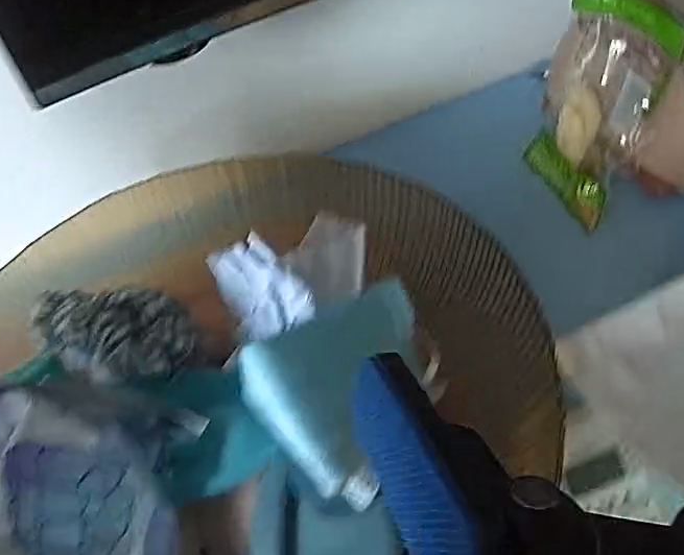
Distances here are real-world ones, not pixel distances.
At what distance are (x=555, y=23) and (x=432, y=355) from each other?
298mm

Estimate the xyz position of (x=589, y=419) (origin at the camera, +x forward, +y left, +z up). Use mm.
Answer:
(259, -109, -62)

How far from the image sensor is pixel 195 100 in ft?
1.197

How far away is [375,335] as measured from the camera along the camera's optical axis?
0.218 metres

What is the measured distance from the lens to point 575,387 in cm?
20.6

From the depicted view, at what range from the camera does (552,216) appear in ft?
1.147

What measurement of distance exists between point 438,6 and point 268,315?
0.249 metres

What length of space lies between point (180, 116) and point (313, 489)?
0.249 m

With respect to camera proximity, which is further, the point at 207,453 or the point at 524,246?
the point at 524,246

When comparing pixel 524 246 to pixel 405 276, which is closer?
pixel 405 276

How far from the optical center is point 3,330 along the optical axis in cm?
28.0

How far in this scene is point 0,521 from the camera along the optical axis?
0.167 metres

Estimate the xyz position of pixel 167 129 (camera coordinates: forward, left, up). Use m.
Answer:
(0.372, 0.104, 0.089)

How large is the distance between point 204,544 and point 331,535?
0.199 ft

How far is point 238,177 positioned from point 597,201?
196mm

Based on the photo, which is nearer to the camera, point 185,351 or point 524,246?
point 185,351

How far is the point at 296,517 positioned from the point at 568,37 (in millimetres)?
304

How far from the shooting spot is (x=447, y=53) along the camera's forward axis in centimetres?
40.6

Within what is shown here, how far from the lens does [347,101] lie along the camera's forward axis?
1.327 ft

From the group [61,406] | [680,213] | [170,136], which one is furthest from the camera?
[170,136]

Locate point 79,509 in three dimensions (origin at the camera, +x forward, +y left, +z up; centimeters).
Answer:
(18.2, 7.7, -7.5)

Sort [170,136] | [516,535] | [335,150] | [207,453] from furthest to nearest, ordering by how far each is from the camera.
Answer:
[335,150] → [170,136] → [207,453] → [516,535]

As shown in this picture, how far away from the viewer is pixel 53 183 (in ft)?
1.210
